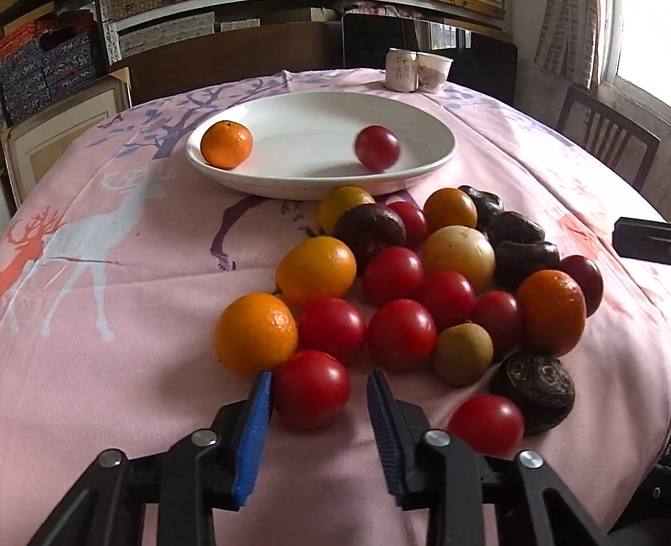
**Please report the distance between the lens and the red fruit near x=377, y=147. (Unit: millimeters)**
246 mm

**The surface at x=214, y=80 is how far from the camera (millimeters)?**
1040 mm

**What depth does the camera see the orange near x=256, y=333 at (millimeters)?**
119 mm

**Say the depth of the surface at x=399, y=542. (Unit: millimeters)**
78 mm

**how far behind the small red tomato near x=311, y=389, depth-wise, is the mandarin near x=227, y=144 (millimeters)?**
141 mm

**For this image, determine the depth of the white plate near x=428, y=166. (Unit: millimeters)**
216 mm

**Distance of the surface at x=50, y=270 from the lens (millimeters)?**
177 mm

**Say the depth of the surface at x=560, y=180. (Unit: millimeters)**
317 mm

